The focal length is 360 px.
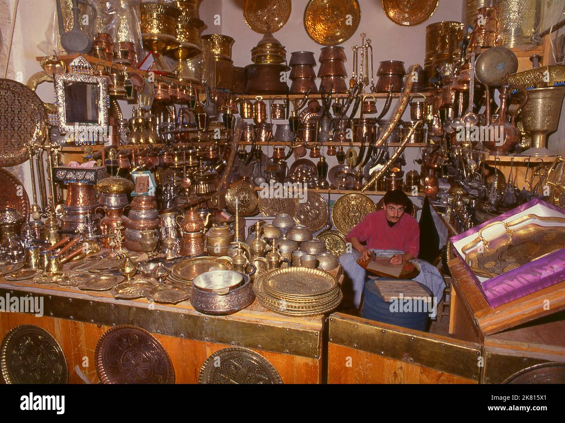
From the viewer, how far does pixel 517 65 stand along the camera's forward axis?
2517 millimetres

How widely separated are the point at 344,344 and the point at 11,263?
2.03m

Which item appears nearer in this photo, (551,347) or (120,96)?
(551,347)

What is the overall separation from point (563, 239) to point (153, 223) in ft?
7.41

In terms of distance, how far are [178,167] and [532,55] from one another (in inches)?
131

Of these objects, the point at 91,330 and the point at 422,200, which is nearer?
the point at 91,330

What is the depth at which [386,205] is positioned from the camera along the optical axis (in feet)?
11.6

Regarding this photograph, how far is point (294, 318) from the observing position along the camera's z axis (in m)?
1.63

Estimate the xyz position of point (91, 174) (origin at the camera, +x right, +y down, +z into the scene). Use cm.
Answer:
(-135, -26, 259)

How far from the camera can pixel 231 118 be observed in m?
5.12

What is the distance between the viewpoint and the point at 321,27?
5444 millimetres

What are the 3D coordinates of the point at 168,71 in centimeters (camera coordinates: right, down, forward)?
(-116, -143, 370)

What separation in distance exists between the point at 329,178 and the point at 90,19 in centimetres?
342

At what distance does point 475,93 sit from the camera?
2.97 metres

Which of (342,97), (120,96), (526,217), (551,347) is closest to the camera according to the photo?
(551,347)

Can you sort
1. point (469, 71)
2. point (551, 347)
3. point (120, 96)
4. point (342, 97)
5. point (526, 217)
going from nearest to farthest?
point (551, 347)
point (526, 217)
point (469, 71)
point (120, 96)
point (342, 97)

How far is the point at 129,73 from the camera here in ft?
10.3

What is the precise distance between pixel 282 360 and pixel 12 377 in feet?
5.18

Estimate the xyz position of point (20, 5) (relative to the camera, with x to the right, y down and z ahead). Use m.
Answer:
(-1.85, -1.45, 2.58)

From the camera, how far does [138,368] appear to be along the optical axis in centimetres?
183

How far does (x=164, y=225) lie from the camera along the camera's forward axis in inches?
101

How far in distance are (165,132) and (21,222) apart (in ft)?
5.24
